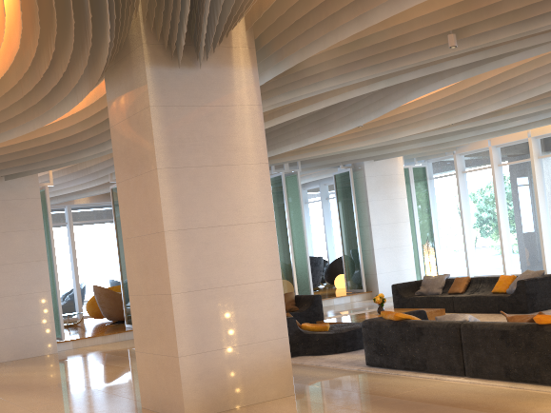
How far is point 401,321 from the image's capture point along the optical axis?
9.57 metres

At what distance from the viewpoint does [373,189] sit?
21.5m

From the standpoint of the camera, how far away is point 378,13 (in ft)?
24.9

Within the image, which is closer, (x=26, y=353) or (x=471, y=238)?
(x=26, y=353)

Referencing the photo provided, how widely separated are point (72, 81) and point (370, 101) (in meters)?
5.17

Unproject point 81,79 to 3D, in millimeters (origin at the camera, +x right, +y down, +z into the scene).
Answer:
(-2161, -1424, 9845)

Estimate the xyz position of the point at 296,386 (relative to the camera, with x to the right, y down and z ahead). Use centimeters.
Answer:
(24, 204, 953)

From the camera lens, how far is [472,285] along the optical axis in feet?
51.5

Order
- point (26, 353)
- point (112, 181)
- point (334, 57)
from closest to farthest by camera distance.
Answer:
point (334, 57), point (26, 353), point (112, 181)

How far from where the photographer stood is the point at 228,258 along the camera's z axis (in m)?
8.81

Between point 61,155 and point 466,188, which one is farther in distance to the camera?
point 466,188

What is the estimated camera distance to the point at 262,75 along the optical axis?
9.95m

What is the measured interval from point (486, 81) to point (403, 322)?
17.9 feet

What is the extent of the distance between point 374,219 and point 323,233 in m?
7.14

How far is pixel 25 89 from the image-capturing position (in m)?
10.5

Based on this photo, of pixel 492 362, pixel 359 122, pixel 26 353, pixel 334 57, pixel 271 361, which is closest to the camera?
pixel 492 362

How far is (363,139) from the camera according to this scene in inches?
689

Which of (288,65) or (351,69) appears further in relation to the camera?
(351,69)

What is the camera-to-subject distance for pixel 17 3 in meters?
8.56

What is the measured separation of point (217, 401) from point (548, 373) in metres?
3.30

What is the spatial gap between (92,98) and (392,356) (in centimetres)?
574

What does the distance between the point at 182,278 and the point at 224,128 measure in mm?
1620

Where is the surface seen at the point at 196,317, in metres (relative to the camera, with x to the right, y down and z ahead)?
(-0.78, 1.11, 8.59)
